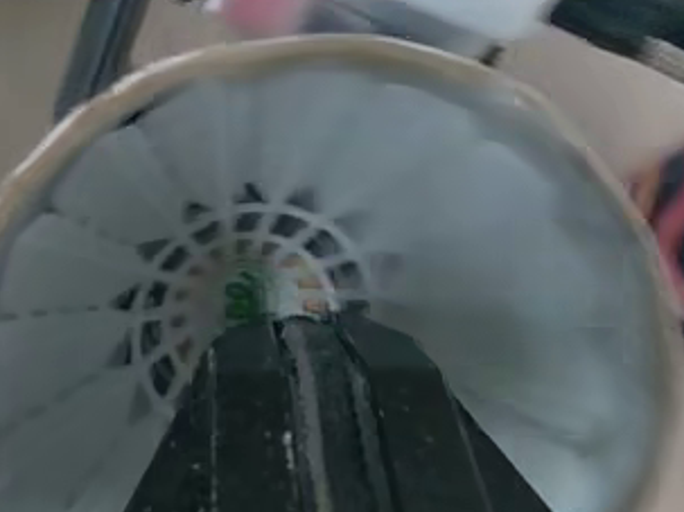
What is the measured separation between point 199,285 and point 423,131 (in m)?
0.04

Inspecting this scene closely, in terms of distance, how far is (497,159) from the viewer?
98 millimetres

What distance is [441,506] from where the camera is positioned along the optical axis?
0.207ft

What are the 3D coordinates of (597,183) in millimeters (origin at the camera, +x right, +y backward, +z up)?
(26, -94, 7)

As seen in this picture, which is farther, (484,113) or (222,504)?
(484,113)

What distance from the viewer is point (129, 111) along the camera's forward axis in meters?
0.09

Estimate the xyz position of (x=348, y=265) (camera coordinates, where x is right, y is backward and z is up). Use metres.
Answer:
(0.001, -0.116, -0.001)

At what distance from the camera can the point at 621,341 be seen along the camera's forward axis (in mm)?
96

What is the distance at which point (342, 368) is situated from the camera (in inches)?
2.94

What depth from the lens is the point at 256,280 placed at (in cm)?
11.7

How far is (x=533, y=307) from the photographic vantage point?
10.5 cm

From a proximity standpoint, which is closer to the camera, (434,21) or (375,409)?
(375,409)

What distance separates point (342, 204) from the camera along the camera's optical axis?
4.34 inches

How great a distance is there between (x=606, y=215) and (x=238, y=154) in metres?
0.04

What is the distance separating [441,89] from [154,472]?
4.8 centimetres
